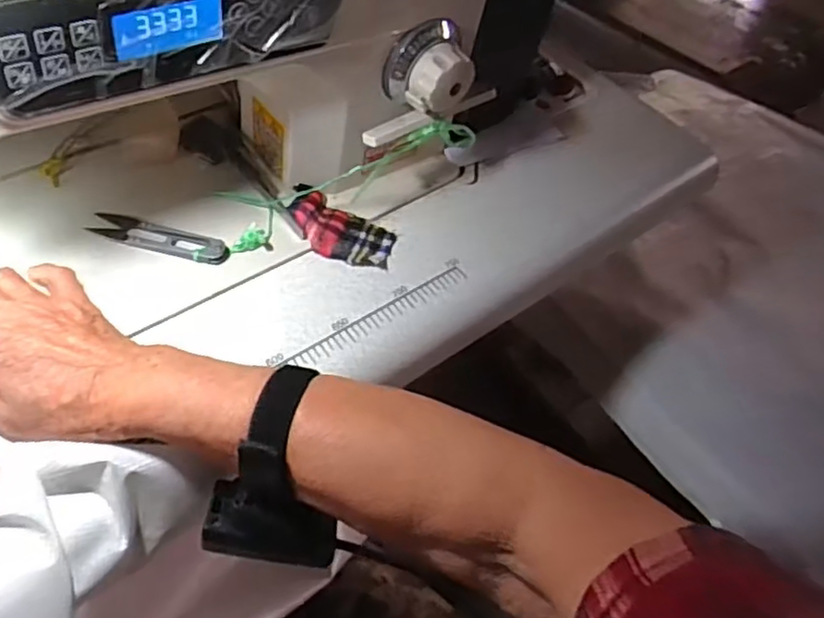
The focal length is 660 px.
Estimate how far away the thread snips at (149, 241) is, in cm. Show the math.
Edge pixels: (96, 216), (230, 252)
Physical size ≈ 9.7 cm
Size in the image = √((230 - 96)² + (252 - 216)²) = 139 px
Depth = focal length · physical size / size in the image = 660 · 9.7 / 139 = 46.1 cm
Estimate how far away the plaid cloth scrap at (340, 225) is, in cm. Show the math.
Edge pixels: (287, 206), (387, 262)
Physical size ≈ 8.3 cm
Size in the image = √((387 - 287)² + (262 - 206)²) = 115 px
Depth = focal length · physical size / size in the image = 660 · 8.3 / 115 = 47.6 cm
